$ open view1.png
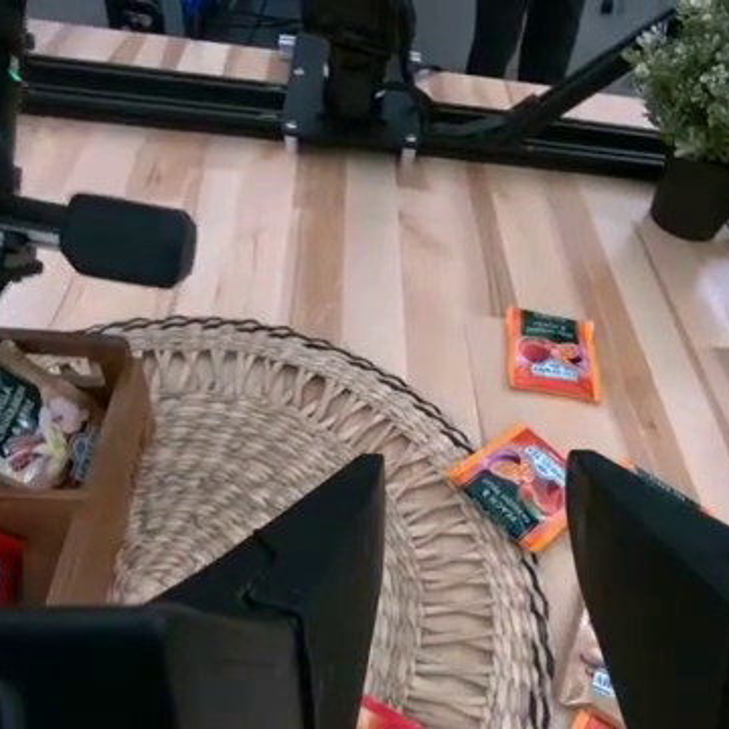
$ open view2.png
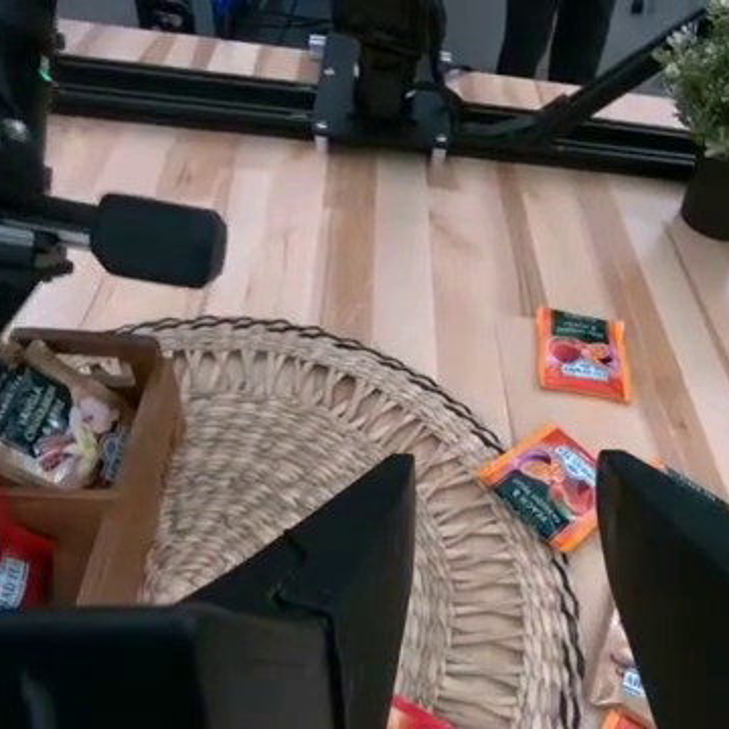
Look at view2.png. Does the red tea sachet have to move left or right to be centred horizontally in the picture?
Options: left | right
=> left
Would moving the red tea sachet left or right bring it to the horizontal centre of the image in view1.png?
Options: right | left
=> left
